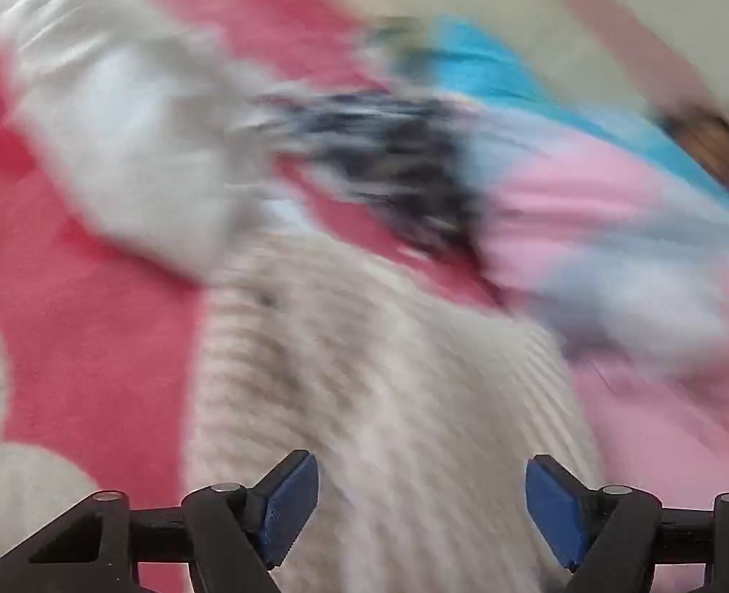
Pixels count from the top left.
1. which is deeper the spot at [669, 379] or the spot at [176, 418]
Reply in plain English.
Looks like the spot at [669, 379].
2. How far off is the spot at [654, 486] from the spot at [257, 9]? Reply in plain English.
I get 80.6 cm.
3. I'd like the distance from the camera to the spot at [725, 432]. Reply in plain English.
The depth is 38.0 cm.
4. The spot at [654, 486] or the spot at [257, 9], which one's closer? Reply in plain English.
The spot at [654, 486] is closer.
